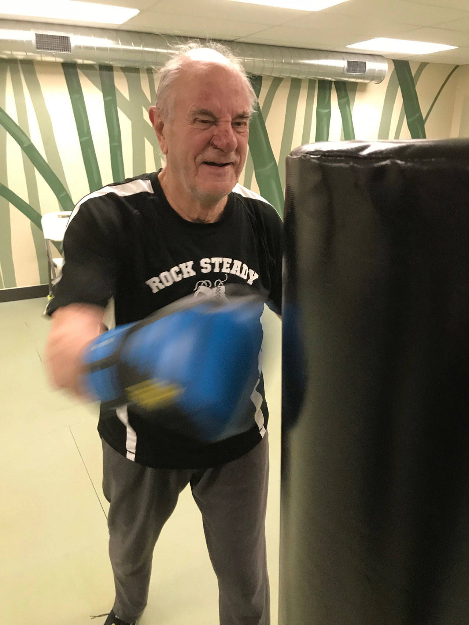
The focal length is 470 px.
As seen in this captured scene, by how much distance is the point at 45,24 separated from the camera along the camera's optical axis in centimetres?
392

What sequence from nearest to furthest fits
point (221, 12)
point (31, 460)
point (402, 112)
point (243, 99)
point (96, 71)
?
point (243, 99)
point (31, 460)
point (221, 12)
point (96, 71)
point (402, 112)

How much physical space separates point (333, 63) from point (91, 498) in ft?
16.7

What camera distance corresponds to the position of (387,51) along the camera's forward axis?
545 centimetres

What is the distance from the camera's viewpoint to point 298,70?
502cm

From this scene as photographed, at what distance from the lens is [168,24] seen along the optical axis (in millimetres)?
4051

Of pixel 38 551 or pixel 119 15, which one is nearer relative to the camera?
pixel 38 551

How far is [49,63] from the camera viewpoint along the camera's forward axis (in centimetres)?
427

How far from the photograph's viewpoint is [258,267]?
1.12 m

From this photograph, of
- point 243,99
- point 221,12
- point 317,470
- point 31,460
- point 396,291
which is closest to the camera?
point 396,291

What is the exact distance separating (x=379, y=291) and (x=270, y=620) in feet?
4.29

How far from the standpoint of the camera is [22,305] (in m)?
4.51

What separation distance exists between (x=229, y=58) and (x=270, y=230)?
0.40 metres

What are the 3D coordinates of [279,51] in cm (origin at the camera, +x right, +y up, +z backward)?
(46, 270, -486)

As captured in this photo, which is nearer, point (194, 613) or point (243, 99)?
point (243, 99)

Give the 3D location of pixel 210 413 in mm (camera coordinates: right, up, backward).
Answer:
(-33, -140, -655)

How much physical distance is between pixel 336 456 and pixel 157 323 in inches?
11.7

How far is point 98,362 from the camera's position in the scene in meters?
0.67

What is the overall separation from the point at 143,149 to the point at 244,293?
453 centimetres

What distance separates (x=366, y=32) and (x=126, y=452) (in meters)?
4.70

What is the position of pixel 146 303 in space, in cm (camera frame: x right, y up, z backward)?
(-19, 2, -103)

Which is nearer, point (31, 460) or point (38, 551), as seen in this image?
point (38, 551)

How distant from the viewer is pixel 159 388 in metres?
0.62
